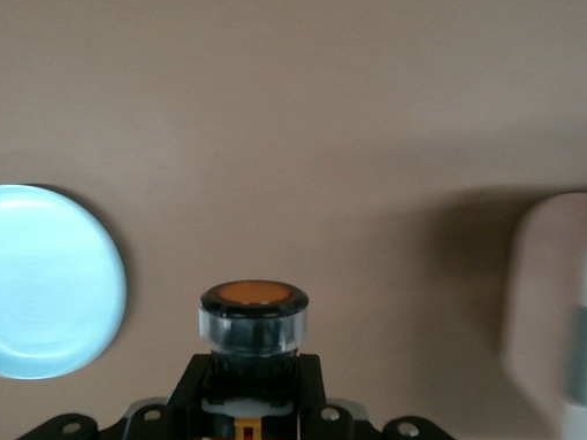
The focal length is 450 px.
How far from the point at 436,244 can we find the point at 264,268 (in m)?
0.166

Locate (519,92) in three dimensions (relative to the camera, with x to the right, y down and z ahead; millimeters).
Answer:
(206, -116, 411)

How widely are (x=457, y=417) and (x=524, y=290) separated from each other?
0.527ft

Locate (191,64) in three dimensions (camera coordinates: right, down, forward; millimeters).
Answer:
(-91, -139, 397)

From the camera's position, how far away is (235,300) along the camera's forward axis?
13.8 cm

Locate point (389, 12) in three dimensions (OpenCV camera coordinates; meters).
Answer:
(0.085, -0.184, 0.397)

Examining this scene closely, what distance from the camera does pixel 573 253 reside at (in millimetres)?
305

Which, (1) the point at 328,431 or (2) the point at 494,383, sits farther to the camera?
(2) the point at 494,383

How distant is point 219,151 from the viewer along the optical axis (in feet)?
1.340

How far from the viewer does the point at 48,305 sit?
1.372 feet

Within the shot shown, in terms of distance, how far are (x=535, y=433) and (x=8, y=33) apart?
63.8 centimetres

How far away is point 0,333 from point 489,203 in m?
0.487

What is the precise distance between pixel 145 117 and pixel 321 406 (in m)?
0.345

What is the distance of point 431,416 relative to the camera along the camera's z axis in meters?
0.454

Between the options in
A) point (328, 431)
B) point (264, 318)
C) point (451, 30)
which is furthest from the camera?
point (451, 30)

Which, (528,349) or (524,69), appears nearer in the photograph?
(528,349)

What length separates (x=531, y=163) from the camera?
0.421 m

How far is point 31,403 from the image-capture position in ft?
1.430

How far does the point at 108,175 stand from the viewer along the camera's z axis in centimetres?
40.7

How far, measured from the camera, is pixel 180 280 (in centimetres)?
42.4

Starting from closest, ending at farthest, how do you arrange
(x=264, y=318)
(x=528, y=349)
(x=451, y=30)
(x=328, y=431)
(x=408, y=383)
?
(x=328, y=431)
(x=264, y=318)
(x=528, y=349)
(x=451, y=30)
(x=408, y=383)

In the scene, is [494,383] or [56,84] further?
[494,383]

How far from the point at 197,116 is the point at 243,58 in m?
0.066
